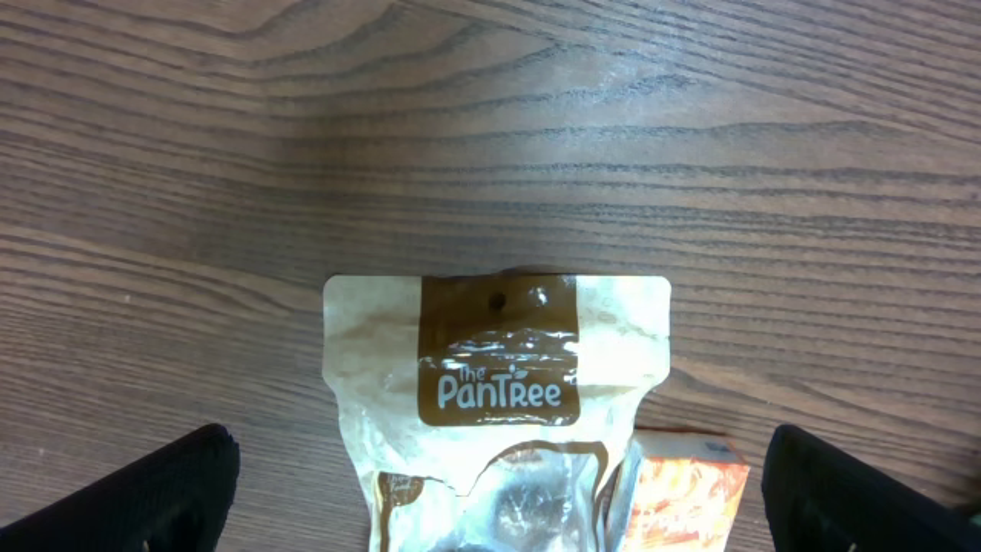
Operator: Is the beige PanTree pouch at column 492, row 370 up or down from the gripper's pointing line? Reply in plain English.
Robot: In the end effector's frame, pointing straight at the beige PanTree pouch at column 492, row 370 requires the gripper to move down.
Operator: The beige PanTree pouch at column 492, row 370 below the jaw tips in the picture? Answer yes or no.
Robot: No.
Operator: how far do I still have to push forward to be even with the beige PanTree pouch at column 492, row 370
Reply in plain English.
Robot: For the fingertips to be even with the beige PanTree pouch at column 492, row 370, the arm must advance 4.0 in.
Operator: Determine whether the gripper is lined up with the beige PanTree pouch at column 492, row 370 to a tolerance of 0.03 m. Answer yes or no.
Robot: no
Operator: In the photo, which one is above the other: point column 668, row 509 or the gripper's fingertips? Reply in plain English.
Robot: The gripper's fingertips appear above point column 668, row 509 in the photo.
